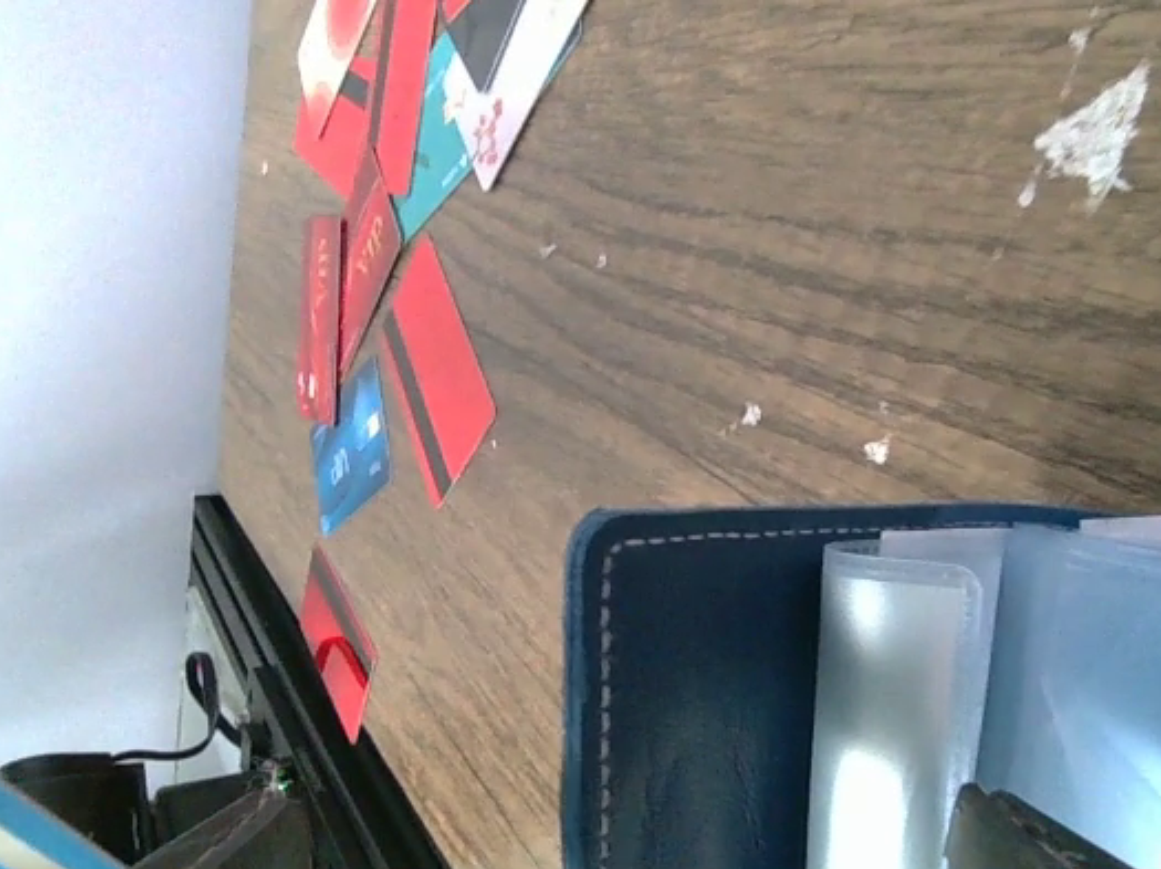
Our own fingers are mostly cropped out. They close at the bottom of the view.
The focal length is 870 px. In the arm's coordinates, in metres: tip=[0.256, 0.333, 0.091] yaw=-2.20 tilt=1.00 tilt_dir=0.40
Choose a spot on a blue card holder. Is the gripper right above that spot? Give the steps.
Blue card holder: pixel (691, 606)
Going straight down, the gripper lands at: (646, 837)
Gap right in the image ≈ 0.003 m
Gap up in the image ≈ 0.026 m
Image right, in the arm's axes = (cos(yaw), sin(yaw)) = (cos(-2.20), sin(-2.20)) = (-0.589, -0.808)
Image up, in the arm's axes = (-sin(yaw), cos(yaw)) = (0.808, -0.589)
Move = gap right × image right + gap up × image up = 0.003 × (-0.589, -0.808) + 0.026 × (0.808, -0.589) = (0.019, -0.018) m
New position = tip + move = (0.256, 0.333) + (0.019, -0.018) = (0.275, 0.315) m
Length of the move = √(0.019² + (-0.018)²) = 0.026 m
Lined up (within 0.02 m)? 0.026 ≥ 0.02, so no
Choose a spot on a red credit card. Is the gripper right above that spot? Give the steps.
Red credit card: pixel (317, 381)
Going straight down, the gripper lands at: (646, 837)
Gap right in the image ≈ -0.326 m
Gap up in the image ≈ 0.108 m
Image right, in the arm's axes = (cos(yaw), sin(yaw)) = (cos(-2.20), sin(-2.20)) = (-0.589, -0.808)
Image up, in the arm's axes = (-sin(yaw), cos(yaw)) = (0.808, -0.589)
Move = gap right × image right + gap up × image up = -0.326 × (-0.589, -0.808) + 0.108 × (0.808, -0.589) = (0.279, 0.200) m
New position = tip + move = (0.256, 0.333) + (0.279, 0.200) = (0.535, 0.533) m
Length of the move = √(0.279² + 0.200²) = 0.343 m
Lined up (within 0.02 m)? 0.343 ≥ 0.02, so no
